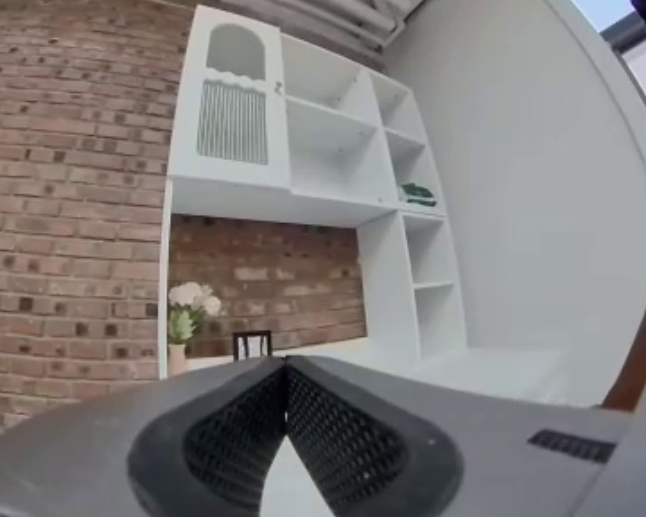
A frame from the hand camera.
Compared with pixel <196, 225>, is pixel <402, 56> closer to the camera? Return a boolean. false
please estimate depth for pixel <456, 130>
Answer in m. 1.36m
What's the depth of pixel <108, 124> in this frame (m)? 0.71m
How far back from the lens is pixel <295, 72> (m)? 1.00m
